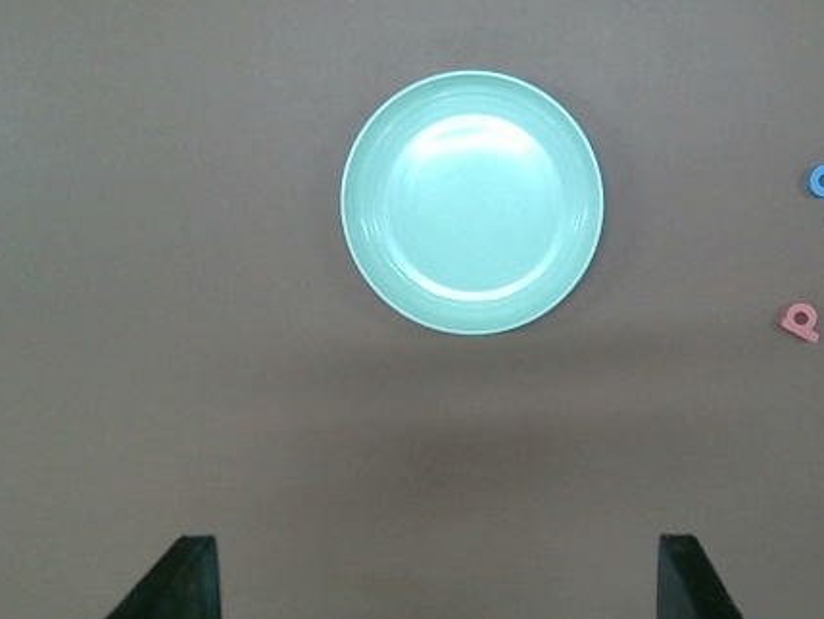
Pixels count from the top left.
Question: Is the green plate located at (x=469, y=202) inside 20 cm of the manipulator's finger tips?
Answer: Nope

